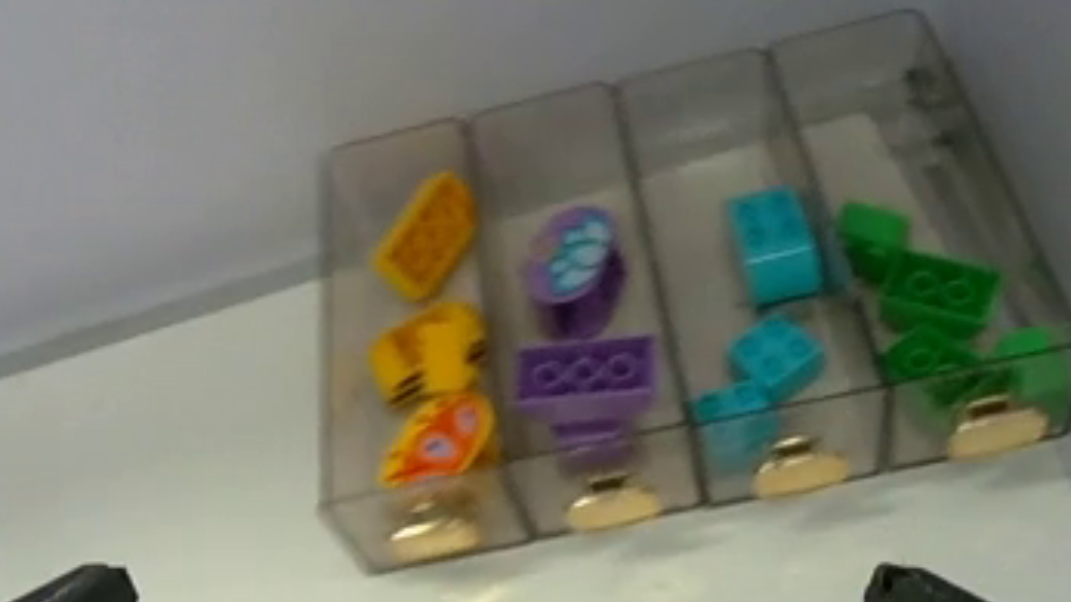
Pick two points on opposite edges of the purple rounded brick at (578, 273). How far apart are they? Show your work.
Actual size ≈ 5.1 cm
Edge pixels: (526, 273), (625, 273)
Size in the image = 625 - 526 = 99 px
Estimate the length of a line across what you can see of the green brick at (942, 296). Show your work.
Actual size ≈ 4.8 cm
Edge pixels: (885, 287), (992, 304)
Size in the image = √((992 - 885)² + (304 - 287)²) = 108 px
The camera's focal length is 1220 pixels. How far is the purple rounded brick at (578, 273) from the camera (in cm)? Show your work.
Distance = focal length · actual size / size in the image = 1220 · 5.1 / 99 = 62.8 cm
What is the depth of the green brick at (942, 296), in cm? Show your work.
Distance = focal length · actual size / size in the image = 1220 · 4.8 / 108 = 54.2 cm
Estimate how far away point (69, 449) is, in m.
0.65
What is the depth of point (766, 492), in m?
0.51
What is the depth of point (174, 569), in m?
0.59
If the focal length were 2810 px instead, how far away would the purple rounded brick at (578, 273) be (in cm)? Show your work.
Distance = focal length · actual size / size in the image = 2810 · 5.1 / 99 = 144.8 cm
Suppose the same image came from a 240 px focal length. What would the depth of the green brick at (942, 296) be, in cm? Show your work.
Distance = focal length · actual size / size in the image = 240 · 4.8 / 108 = 10.7 cm
